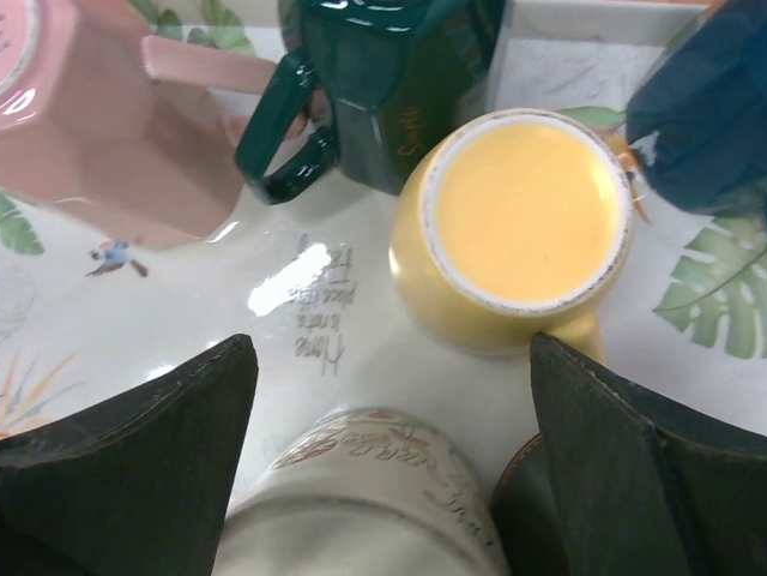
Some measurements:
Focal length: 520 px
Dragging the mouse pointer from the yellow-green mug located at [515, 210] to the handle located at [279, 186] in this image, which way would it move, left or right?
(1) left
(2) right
1
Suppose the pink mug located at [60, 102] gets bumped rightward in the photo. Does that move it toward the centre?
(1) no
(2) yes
2
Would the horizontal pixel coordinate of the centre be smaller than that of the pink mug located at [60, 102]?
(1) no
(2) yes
1
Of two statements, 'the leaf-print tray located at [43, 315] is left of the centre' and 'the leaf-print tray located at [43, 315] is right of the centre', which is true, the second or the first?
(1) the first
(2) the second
1
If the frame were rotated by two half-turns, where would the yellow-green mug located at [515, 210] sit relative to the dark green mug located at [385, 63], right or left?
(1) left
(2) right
2
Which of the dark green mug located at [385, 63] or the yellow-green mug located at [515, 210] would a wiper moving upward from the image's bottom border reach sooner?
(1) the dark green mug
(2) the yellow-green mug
2
